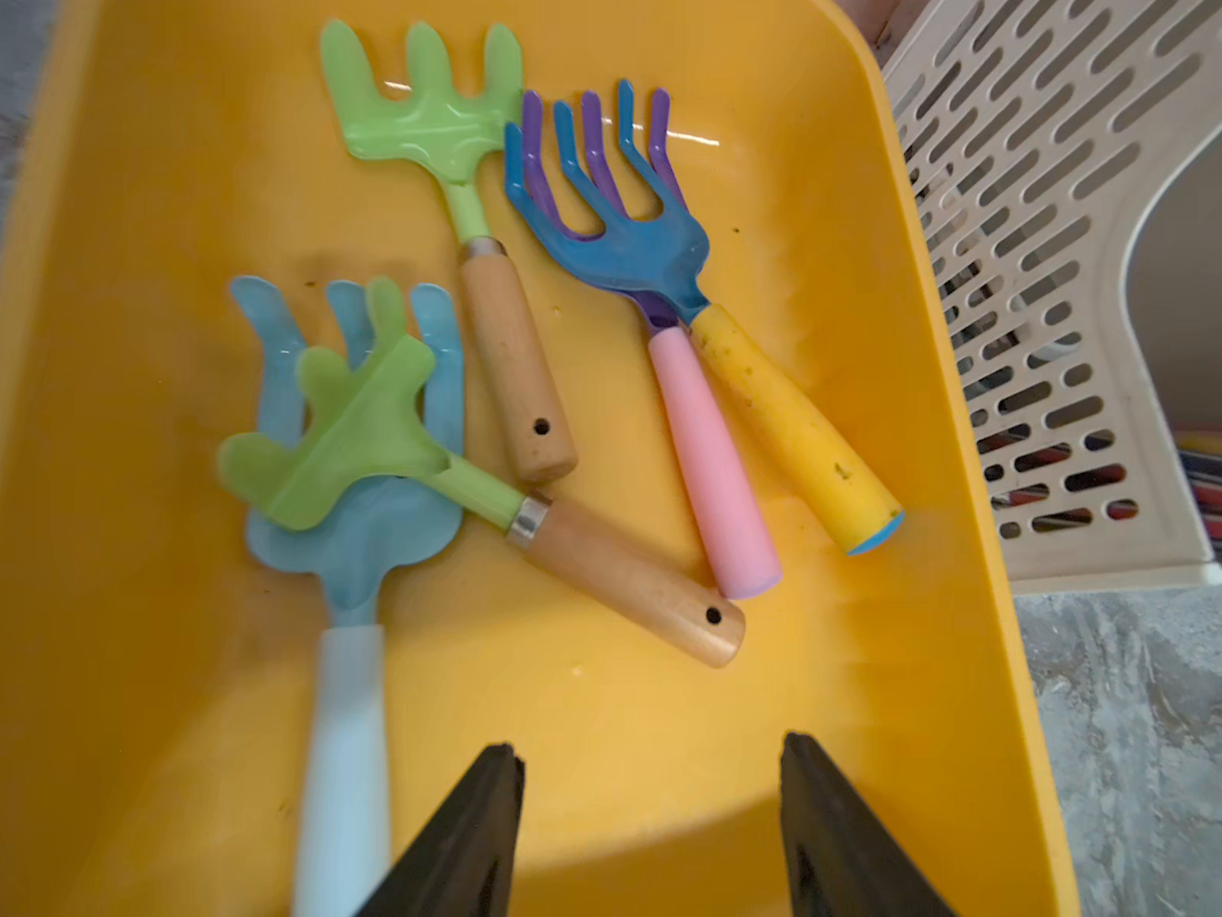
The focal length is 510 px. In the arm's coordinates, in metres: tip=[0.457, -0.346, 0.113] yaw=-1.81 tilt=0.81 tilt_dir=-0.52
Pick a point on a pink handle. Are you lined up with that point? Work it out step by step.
Pink handle: at (725, 507)
Going straight down, the gripper lands at: (576, 705)
Offset right in the picture ~ 0.048 m
Offset up in the picture ~ 0.062 m
Picture right, in the arm's axes = (cos(yaw), sin(yaw)) = (cos(-1.81), sin(-1.81)) = (-0.237, -0.972)
Picture up, in the arm's axes = (-sin(yaw), cos(yaw)) = (0.972, -0.237)
Move = offset right * picture right + offset up * picture up = 0.048 * (-0.237, -0.972) + 0.062 * (0.972, -0.237) = (0.049, -0.061) m
Target = tip + move = (0.457, -0.346) + (0.049, -0.061) = (0.506, -0.407) m
Length of the move = sqrt(0.049**2 + (-0.061)**2) = 0.078 m
Lined up (within 0.02 m)? 0.078 >= 0.02, so no
